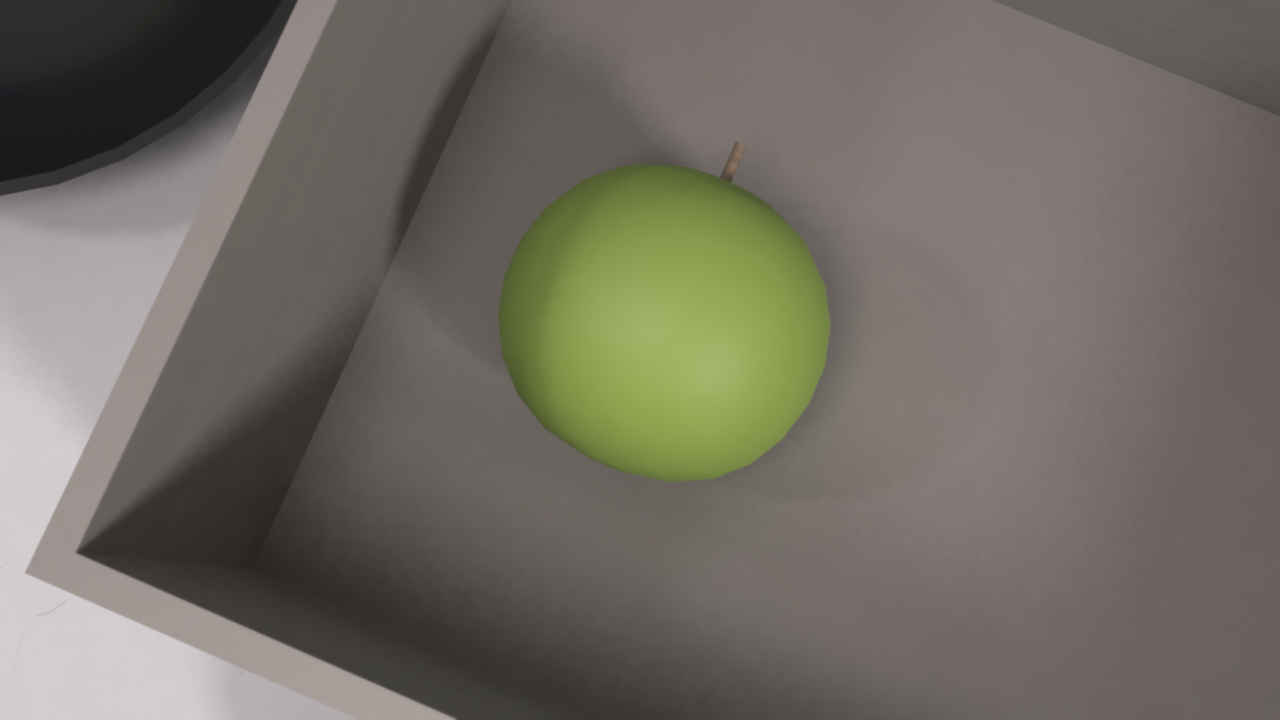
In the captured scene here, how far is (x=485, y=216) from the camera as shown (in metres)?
0.376

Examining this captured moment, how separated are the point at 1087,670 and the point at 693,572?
3.54 inches

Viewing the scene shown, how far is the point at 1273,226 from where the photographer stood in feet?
1.236

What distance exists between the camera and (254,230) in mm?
269

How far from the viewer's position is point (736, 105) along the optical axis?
0.380 meters

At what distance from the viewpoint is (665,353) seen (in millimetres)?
305

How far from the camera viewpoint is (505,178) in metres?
0.378

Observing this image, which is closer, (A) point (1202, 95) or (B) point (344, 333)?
(B) point (344, 333)

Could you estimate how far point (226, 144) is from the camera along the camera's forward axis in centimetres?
38.2

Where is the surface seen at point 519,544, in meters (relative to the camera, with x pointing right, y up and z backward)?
(-0.027, -0.041, -0.365)

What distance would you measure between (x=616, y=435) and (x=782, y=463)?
65mm

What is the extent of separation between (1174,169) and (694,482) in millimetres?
133

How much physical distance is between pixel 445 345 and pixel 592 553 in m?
0.058

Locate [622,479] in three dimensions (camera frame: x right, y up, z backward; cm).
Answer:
(-0.4, -2.7, -36.8)

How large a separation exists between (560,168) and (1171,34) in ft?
0.461

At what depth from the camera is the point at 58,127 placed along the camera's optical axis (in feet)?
1.205

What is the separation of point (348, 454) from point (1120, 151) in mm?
191

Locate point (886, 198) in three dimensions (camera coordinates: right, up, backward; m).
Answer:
(0.057, 0.037, -0.377)

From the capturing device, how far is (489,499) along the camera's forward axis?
0.367 metres
